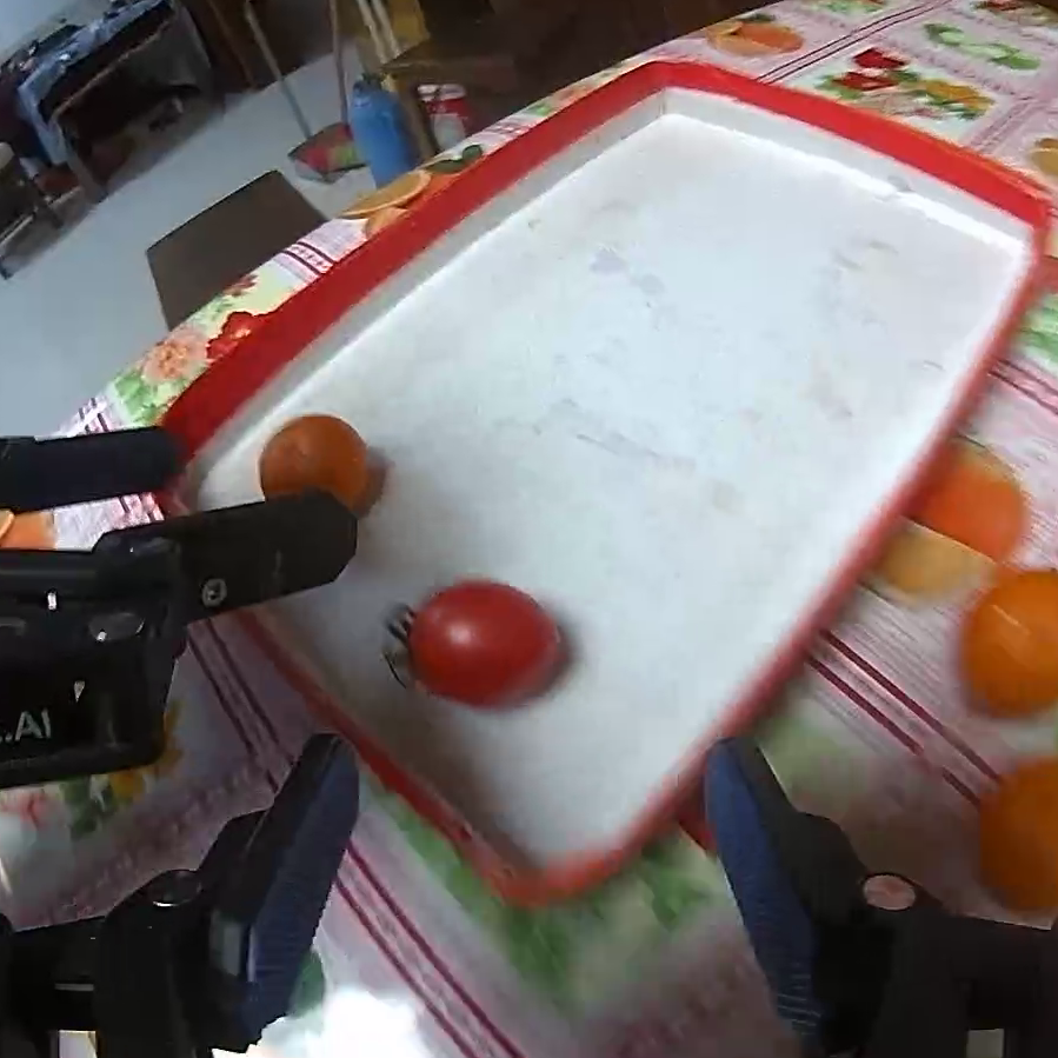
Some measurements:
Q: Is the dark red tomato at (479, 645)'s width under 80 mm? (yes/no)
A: Yes.
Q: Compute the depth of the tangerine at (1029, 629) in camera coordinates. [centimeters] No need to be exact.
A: The tangerine at (1029, 629) sits about 13 cm away.
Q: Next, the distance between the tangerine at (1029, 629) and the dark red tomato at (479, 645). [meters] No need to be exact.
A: That's roughly 0.12 m.
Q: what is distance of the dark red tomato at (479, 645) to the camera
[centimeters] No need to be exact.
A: 16 cm, roughly.
